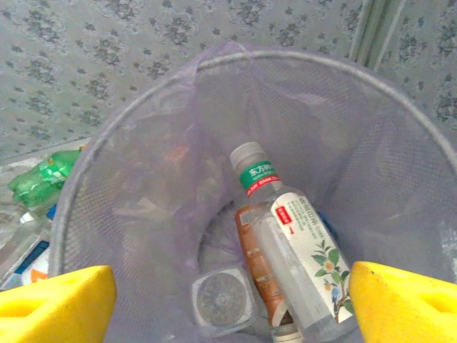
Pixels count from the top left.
Which half of the photo could you skip when looking for the white-labelled bottle located at (300, 250), left or right?
Answer: left
To get the bin located at (143, 164) out of the picture by the shortest sideways route, do I slide it left or right?
Answer: left
